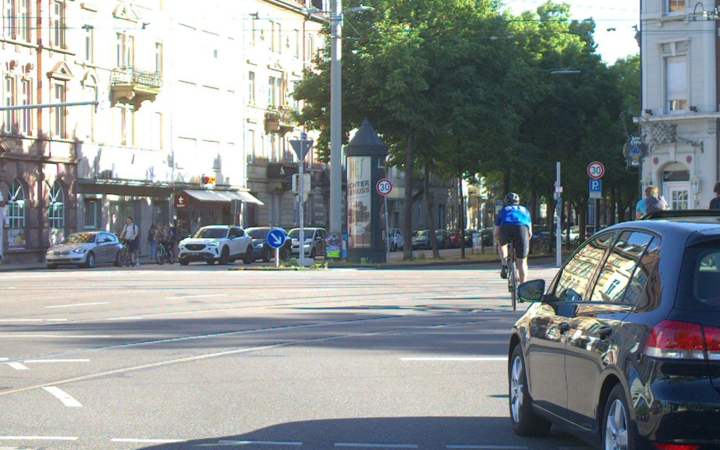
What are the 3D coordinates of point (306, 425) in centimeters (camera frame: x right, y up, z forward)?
(-36, -136, 1183)

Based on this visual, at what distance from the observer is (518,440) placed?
11343 mm

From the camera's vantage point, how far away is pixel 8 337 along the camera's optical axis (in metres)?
19.4

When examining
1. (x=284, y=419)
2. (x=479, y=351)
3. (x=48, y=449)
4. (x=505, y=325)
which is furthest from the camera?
(x=505, y=325)

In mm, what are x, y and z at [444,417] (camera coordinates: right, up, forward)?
(604, -1374, 12486)

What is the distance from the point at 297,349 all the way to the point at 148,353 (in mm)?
1605

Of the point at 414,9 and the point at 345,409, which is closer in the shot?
the point at 345,409

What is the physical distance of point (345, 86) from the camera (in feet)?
224

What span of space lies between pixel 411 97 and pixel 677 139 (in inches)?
483

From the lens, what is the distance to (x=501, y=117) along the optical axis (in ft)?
229

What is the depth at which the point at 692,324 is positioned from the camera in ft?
27.7

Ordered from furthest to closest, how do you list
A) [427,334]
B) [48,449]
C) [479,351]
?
[427,334] > [479,351] > [48,449]

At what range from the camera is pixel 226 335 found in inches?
784

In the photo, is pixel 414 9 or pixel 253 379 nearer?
pixel 253 379

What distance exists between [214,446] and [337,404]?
259cm

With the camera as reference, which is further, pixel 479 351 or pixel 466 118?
pixel 466 118

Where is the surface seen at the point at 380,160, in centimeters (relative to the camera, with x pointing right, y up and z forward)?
(76, 239, 6508)

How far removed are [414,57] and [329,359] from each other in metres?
50.2

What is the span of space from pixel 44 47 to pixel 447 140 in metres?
17.5

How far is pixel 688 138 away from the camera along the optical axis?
2322 inches

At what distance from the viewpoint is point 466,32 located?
69.7m

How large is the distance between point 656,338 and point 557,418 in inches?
96.8

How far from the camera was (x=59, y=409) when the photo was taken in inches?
492
